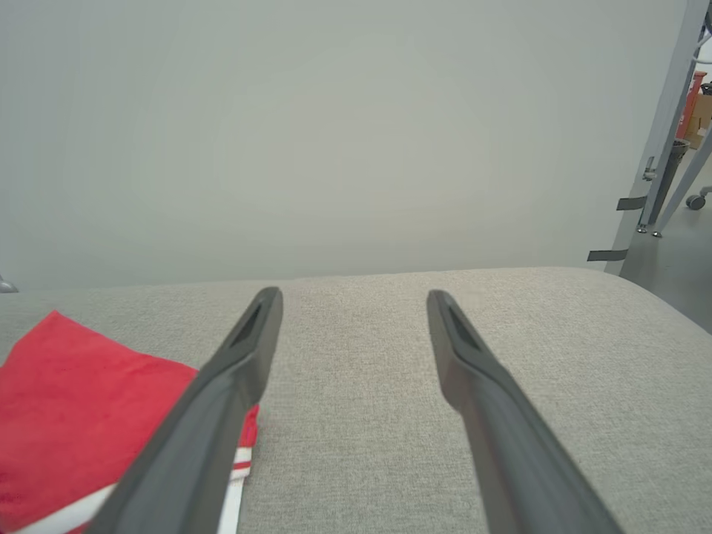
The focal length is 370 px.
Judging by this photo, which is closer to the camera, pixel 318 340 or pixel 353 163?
pixel 318 340

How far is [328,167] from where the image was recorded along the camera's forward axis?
53.1cm

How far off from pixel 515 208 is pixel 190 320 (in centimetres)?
47.4

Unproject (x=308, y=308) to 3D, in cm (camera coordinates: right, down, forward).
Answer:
(-4.7, 4.0, 35.2)

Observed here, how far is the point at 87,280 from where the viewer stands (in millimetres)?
644

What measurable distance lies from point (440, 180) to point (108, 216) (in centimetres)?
53.6

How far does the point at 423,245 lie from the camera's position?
1.931 feet

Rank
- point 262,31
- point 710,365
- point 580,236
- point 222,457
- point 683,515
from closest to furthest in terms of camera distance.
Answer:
point 222,457 → point 683,515 → point 710,365 → point 262,31 → point 580,236

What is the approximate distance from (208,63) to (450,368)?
0.527 m

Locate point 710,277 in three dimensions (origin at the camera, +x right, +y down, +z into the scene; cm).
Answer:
(117.7, 3.3, 121.9)

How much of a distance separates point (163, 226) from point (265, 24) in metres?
0.343

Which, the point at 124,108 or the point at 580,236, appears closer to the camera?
the point at 124,108

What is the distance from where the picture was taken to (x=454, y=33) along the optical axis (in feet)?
1.463

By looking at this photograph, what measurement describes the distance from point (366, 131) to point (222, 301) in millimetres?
303

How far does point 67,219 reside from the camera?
1.918ft

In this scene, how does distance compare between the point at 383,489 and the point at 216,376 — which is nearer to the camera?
the point at 216,376

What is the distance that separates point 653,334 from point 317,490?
1.034 feet

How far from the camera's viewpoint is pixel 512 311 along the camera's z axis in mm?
349

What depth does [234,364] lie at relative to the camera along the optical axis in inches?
3.10

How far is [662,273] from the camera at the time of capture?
1.257m

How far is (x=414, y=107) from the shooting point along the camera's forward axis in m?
0.489

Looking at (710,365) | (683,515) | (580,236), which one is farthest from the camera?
(580,236)

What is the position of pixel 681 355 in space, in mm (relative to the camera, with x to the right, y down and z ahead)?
(265, 72, 301)
